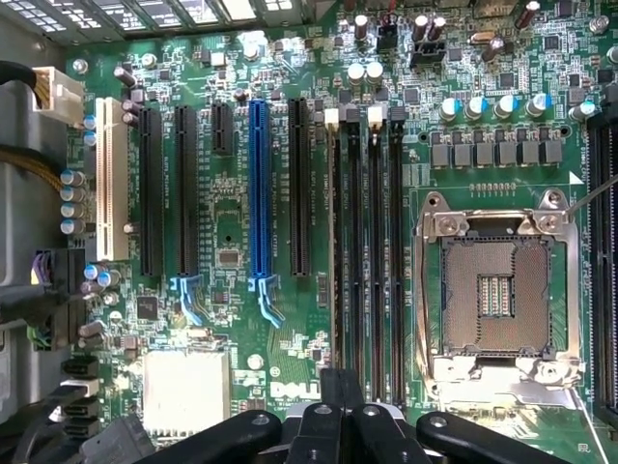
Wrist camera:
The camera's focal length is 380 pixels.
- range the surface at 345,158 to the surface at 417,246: 5.8 cm.
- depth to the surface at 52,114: 19.8 cm.
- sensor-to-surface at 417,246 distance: 19.1 cm.
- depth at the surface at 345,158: 19.6 cm.
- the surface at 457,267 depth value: 18.8 cm.
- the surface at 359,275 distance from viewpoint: 19.4 cm.
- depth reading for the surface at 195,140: 20.7 cm.
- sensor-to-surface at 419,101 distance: 19.2 cm.
